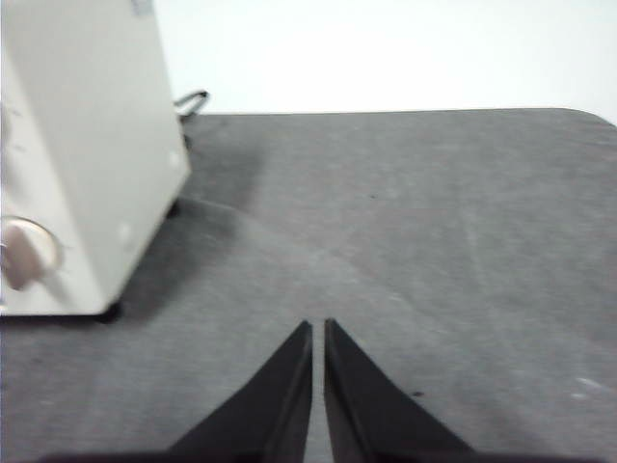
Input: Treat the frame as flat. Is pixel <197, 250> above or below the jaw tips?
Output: Above.
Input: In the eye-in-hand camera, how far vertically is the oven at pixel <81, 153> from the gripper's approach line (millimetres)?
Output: Up: 24 mm.
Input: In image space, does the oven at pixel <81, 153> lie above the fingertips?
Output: Yes.
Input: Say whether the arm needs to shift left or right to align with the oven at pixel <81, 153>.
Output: Left.
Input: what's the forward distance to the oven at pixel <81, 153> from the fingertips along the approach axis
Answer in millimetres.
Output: 136 mm.
